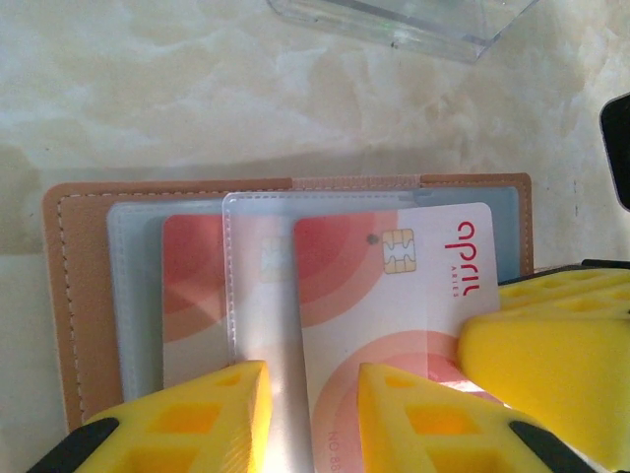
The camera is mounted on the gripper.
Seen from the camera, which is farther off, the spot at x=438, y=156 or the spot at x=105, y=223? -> spot at x=438, y=156
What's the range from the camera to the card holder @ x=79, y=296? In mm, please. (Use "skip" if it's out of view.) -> 84
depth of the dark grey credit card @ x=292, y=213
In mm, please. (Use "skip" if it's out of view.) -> skip
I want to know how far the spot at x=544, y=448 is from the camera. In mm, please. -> 56
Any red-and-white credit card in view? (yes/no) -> yes
